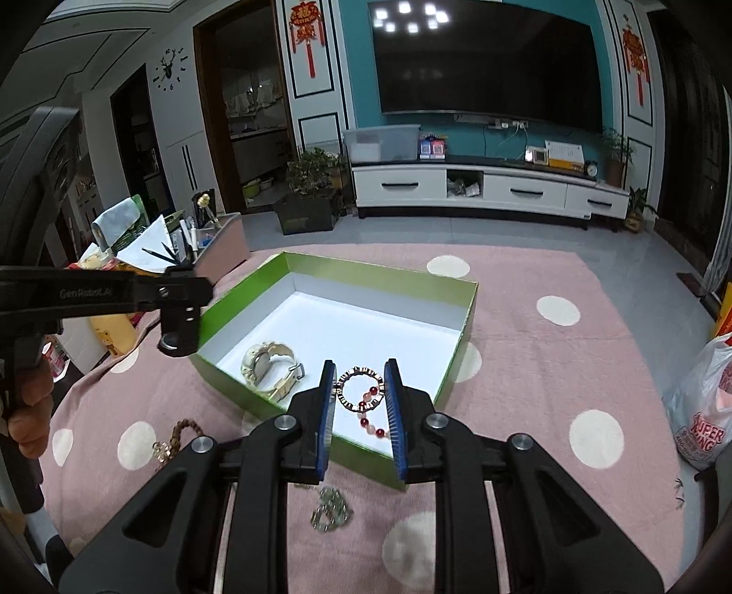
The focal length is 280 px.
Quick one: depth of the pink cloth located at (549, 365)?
25.9 cm

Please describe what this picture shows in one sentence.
A black gripper holds a round bracelet over a green and white box containing a watch, on a table with a pink polka-dot cloth in a living room.

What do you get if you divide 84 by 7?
Dividing 84 by 7 gives 12.

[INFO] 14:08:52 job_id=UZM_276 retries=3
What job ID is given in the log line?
The job ID is UZM_276.

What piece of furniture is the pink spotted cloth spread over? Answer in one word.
Table

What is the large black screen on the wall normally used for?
Watching shows and films

